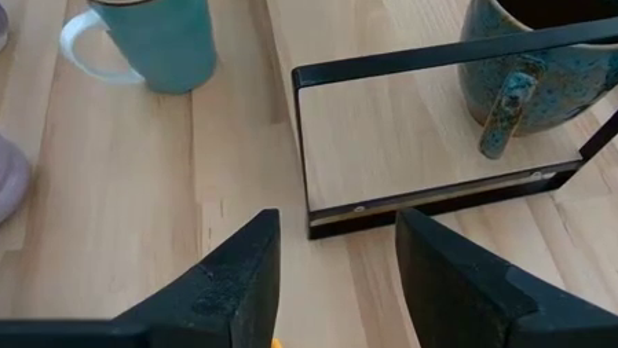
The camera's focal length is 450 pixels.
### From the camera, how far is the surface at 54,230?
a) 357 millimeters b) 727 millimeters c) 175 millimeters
a)

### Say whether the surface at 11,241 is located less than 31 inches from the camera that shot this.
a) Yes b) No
a)

